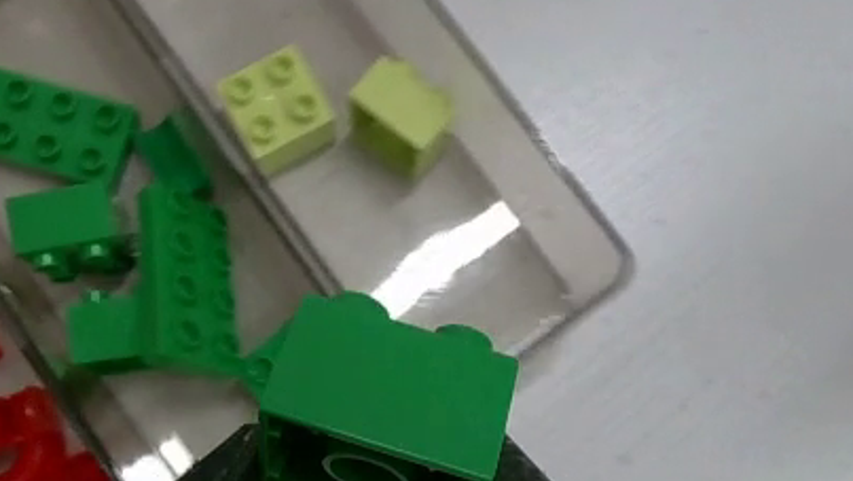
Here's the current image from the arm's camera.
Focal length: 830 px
gripper opening for the green brick @ (68,229) ... 3 cm
distance from camera to the small green lego @ (280,113) ... 29 cm
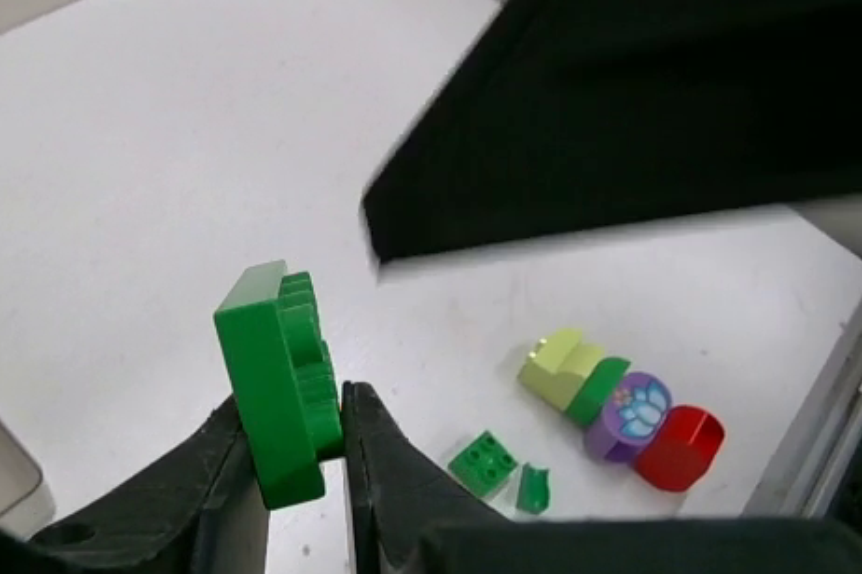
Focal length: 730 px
gripper opening for the purple brick ... 4 cm
distance from camera to the small green lego @ (484,464) ... 48 cm
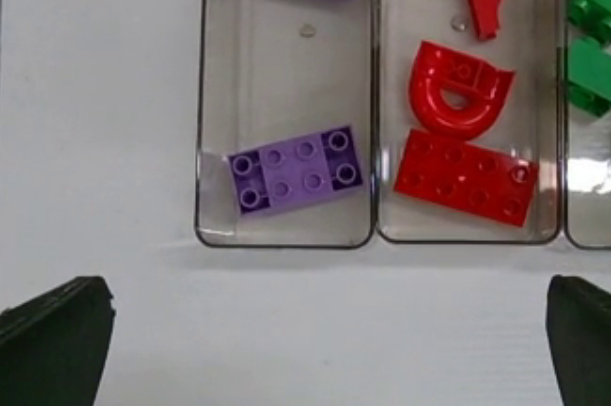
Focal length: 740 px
gripper opening for the red lego @ (444,171) ... 3 cm
distance from camera to the red lego @ (444,171) ... 35 cm
